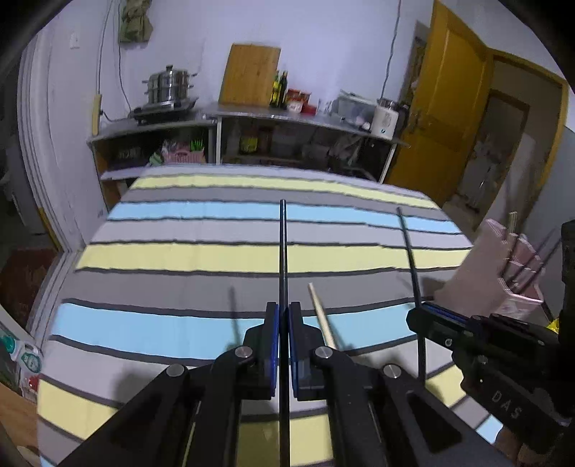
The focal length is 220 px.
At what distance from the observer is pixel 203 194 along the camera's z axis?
355 mm

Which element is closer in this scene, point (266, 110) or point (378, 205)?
point (378, 205)

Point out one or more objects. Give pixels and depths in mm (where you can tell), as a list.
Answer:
- striped tabletop (179, 259): 245 mm
- thin black chopstick (282, 251)
- pale wooden chopstick (321, 319): 219 mm

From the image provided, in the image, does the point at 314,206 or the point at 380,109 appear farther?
the point at 380,109

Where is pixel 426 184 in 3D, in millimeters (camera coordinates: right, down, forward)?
(1140, -539, 1452)

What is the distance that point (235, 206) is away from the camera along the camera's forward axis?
339 mm

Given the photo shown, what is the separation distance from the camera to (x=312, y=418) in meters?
0.145

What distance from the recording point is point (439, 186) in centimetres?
150.0

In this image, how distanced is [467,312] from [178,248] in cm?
37.0

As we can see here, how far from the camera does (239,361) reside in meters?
0.073

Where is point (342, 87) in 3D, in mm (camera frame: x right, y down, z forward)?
(400, -1135, 1185)

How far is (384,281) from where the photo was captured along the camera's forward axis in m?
0.270

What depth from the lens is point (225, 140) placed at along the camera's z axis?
120.4 centimetres

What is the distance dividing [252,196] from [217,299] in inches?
8.23

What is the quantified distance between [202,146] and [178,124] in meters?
0.186

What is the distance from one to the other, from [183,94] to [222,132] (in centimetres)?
33.6

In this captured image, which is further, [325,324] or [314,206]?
[314,206]

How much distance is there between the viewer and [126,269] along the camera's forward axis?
217 millimetres
